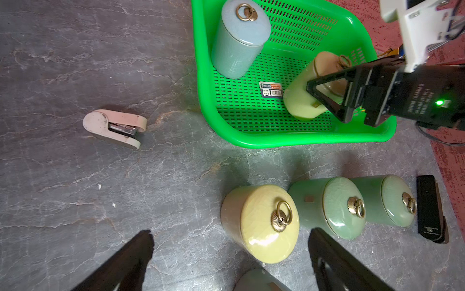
Looking through the camera, which side of the stapler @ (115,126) does the pale blue canister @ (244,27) sit on, right or left? Right
If the robot kept only the left half of the image, would the stapler still be visible? Yes
